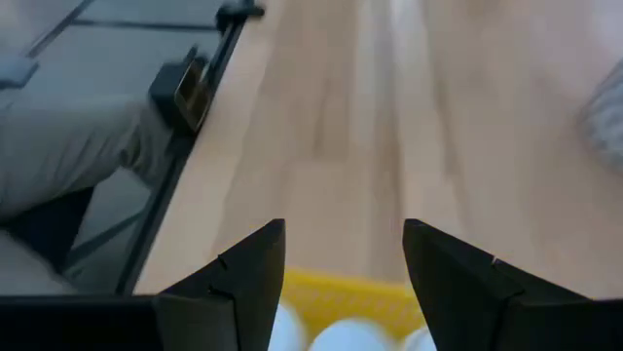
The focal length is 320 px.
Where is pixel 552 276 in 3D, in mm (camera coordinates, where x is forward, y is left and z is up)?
(212, -162, -67)

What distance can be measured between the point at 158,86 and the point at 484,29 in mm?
365

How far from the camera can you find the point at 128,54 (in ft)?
5.833

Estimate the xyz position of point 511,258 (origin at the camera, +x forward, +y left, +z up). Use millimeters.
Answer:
(219, -139, -57)

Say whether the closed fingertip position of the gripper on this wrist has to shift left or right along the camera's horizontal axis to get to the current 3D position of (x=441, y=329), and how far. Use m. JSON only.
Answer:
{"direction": "right", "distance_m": 0.022}

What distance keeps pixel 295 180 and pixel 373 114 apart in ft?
0.338

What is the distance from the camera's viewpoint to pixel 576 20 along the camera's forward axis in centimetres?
37.8

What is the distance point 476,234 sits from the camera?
9.07 inches

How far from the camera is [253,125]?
0.297 m

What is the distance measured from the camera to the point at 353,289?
0.158 meters

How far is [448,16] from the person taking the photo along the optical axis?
39.1 centimetres

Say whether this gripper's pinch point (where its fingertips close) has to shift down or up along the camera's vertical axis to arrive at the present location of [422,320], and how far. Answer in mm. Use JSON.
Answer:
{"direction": "down", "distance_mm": 52}

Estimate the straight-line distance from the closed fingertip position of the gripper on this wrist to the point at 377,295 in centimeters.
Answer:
6.6

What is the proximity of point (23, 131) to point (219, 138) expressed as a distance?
1.918 ft

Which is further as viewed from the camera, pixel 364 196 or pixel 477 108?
pixel 477 108

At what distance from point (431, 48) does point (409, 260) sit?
1.068ft

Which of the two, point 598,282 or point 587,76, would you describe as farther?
point 587,76

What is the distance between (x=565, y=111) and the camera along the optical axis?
296mm

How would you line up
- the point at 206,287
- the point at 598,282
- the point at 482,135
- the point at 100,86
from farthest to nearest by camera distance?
the point at 100,86, the point at 482,135, the point at 598,282, the point at 206,287

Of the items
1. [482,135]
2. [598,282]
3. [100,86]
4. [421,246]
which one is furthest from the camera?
[100,86]

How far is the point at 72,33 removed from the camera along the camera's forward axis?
192.4 centimetres

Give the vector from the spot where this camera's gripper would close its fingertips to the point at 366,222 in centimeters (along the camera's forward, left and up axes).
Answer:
(12.9, -3.0, -1.5)

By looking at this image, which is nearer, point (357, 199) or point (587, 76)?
point (357, 199)

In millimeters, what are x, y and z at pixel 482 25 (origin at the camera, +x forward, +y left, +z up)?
(378, -205, 184)

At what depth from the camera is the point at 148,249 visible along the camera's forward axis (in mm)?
232

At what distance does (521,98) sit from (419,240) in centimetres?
29.3

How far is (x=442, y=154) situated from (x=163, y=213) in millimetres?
236
